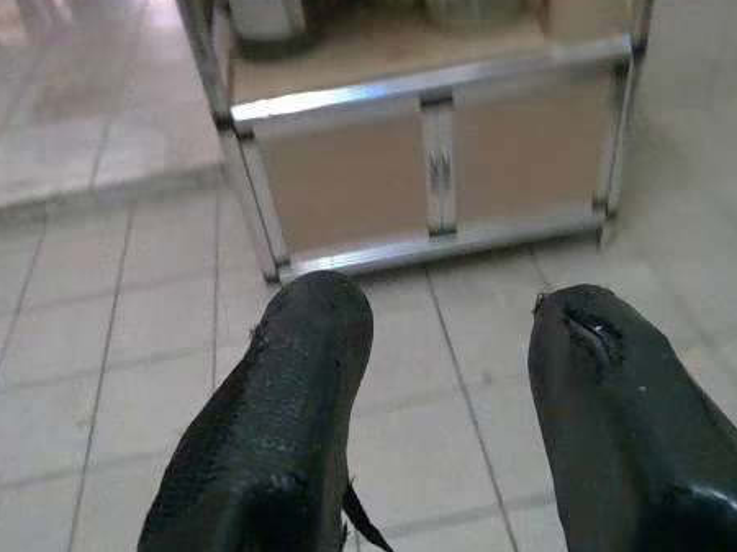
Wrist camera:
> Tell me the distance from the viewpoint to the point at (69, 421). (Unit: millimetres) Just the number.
1015
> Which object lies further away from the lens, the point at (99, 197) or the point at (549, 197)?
point at (99, 197)
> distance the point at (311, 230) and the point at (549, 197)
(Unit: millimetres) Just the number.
380
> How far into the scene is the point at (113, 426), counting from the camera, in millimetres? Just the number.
997
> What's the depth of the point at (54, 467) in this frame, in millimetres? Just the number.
961
